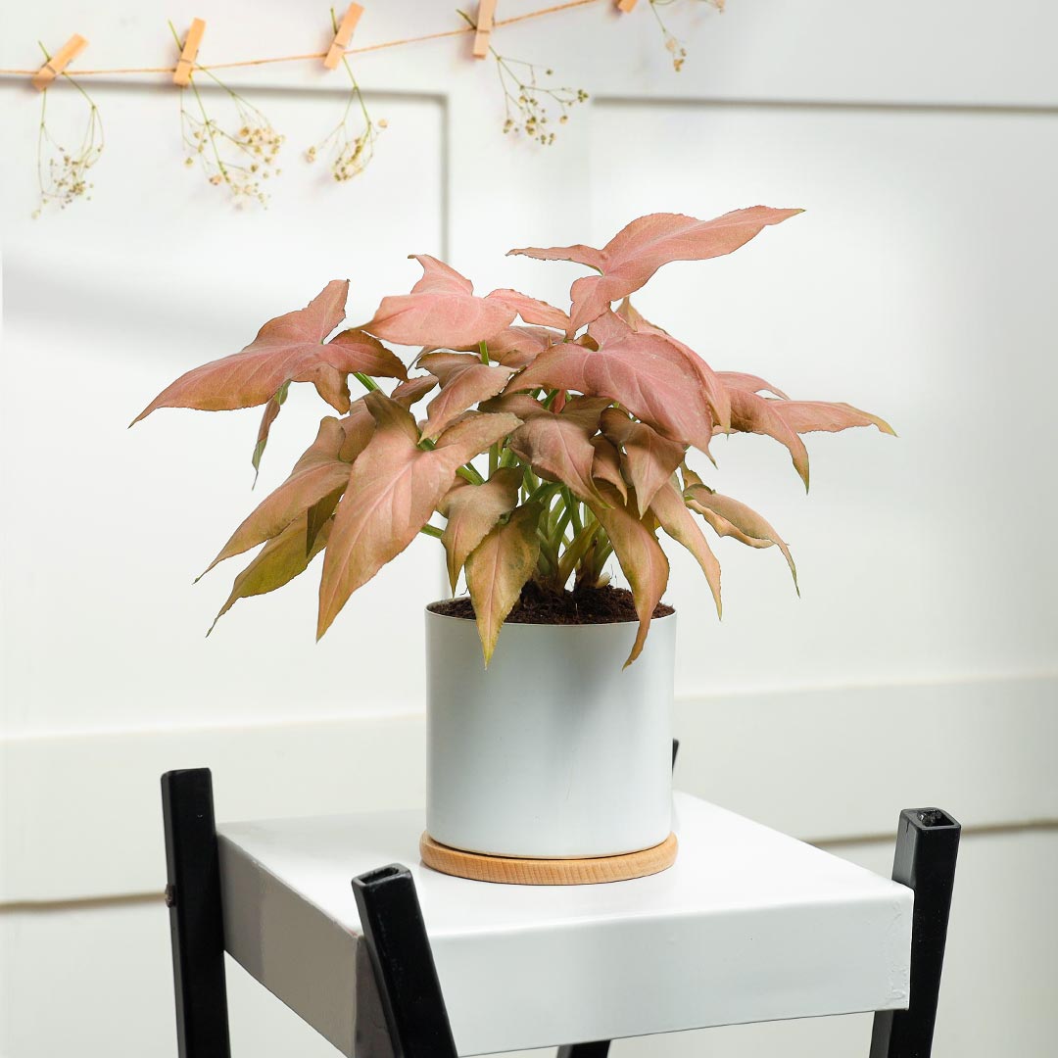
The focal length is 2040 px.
Determine the distance from the cylindrical plant pot @ (550, 739) to the pink syngonium plant @ (517, 412). In cm, please. Roughly 15.3cm
Depth of the pink syngonium plant @ (517, 412) from the viewer? In cm, please. Roughly 94.7cm
Say the depth of the pink arrowhead leaf @ (651, 252). In cm, please. Roughly 95.0cm
Give me the depth of the wooden saucer. In cm, please. Roughly 95.7cm
How far is the wooden saucer @ (546, 867) from the pink arrowhead leaf @ (651, 252)? In cm, please. Roughly 29.2cm
